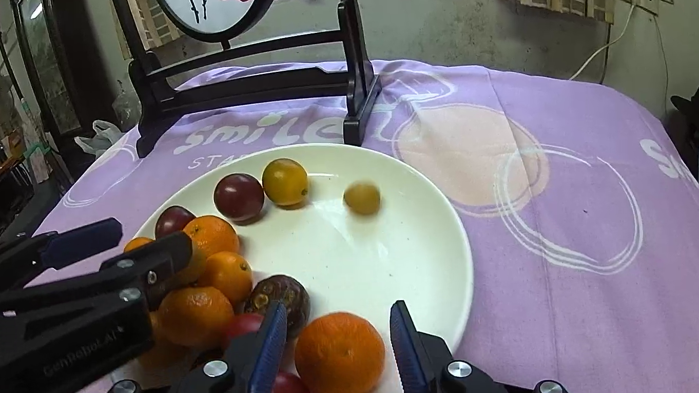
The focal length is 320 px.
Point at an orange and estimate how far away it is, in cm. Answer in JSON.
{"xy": [338, 353], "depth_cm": 13.4}
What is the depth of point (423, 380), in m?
0.077
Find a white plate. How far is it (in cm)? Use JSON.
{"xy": [409, 251], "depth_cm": 20.8}
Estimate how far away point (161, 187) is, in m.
0.322
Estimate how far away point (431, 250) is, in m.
0.197
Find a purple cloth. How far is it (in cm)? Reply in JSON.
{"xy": [600, 230], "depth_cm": 18.4}
